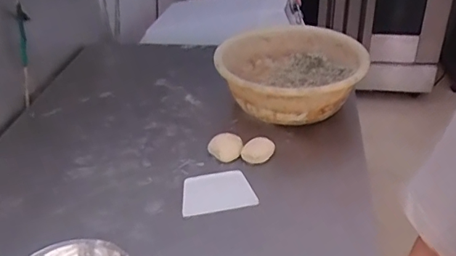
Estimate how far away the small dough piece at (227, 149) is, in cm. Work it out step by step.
Edges: (207, 146), (242, 146)
Physical span ~ 7.1 cm
Apparent span = 242 - 207 = 35 px
Focal length ~ 470 px
Distance = focal length * physical span / apparent span = 470 * 7.1 / 35 = 95.3 cm
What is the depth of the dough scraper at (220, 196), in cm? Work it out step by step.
Edges: (181, 212), (258, 199)
Physical span ~ 14.2 cm
Apparent span = sqrt((258 - 181)**2 + (212 - 199)**2) = 78 px
Distance = focal length * physical span / apparent span = 470 * 14.2 / 78 = 85.6 cm
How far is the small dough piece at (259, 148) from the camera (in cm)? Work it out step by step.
Edges: (241, 150), (275, 150)
Physical span ~ 6.8 cm
Apparent span = 275 - 241 = 34 px
Distance = focal length * physical span / apparent span = 470 * 6.8 / 34 = 94.0 cm
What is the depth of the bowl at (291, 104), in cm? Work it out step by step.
Edges: (213, 63), (369, 63)
Physical span ~ 35.9 cm
Apparent span = 369 - 213 = 156 px
Distance = focal length * physical span / apparent span = 470 * 35.9 / 156 = 108.2 cm
